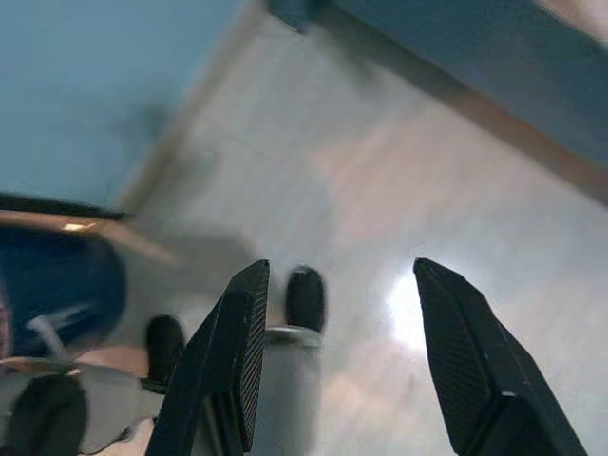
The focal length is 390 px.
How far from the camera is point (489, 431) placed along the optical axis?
6.9cm

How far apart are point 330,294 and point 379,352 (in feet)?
0.418

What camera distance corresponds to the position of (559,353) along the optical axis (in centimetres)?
63.1

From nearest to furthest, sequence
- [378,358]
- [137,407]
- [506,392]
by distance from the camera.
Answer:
[506,392]
[137,407]
[378,358]

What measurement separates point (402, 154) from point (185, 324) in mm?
472

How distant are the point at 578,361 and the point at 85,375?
716 mm

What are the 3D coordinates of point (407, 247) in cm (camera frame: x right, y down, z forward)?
(16.8, 4.0, 64.3)

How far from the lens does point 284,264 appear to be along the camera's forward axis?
64.8 centimetres

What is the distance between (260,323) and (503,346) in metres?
0.051

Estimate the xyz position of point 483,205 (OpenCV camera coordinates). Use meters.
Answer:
(0.296, -0.030, 0.640)

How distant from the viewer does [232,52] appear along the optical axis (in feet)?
2.176

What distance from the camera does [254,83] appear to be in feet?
2.172

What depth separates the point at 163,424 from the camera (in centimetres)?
6.4

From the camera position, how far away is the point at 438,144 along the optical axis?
0.642m

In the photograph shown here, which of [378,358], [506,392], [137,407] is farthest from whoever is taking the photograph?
[378,358]

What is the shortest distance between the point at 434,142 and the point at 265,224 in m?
0.317

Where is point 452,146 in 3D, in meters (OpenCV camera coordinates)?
(0.245, -0.130, 0.643)

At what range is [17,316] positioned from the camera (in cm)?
45.1

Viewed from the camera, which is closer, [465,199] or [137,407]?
[137,407]

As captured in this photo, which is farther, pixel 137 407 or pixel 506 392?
pixel 137 407

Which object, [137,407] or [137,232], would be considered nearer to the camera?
[137,407]

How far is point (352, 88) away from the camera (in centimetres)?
65.5

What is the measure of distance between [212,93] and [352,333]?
0.478 meters
